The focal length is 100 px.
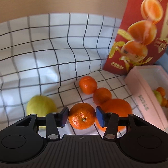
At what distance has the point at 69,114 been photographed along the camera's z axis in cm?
13.7

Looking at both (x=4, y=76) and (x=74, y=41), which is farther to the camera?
(x=74, y=41)

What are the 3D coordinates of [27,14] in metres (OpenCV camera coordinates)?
(-0.116, -0.147, 0.138)

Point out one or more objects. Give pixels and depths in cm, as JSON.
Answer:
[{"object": "small mandarin", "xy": [82, 116], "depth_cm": 13.1}, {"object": "big orange", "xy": [117, 110], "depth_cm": 15.5}, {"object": "green fruit", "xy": [41, 104], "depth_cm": 14.7}]

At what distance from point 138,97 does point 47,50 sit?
0.266 metres

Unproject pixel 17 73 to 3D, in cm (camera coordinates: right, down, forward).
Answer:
(-14.1, -2.3, 17.1)

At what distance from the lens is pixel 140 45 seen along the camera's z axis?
21.3 centimetres

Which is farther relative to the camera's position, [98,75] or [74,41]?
[98,75]

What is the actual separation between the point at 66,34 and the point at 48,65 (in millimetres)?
94

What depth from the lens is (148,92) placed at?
21.1cm

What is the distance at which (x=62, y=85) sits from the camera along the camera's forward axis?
0.736 feet

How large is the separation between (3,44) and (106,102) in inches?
10.24

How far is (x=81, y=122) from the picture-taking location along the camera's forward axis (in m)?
0.130

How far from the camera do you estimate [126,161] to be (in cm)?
3.6

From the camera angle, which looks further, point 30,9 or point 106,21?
point 106,21

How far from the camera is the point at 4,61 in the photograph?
0.143 m

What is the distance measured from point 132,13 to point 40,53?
22.1 centimetres

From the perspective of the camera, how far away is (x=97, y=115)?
5.22 inches
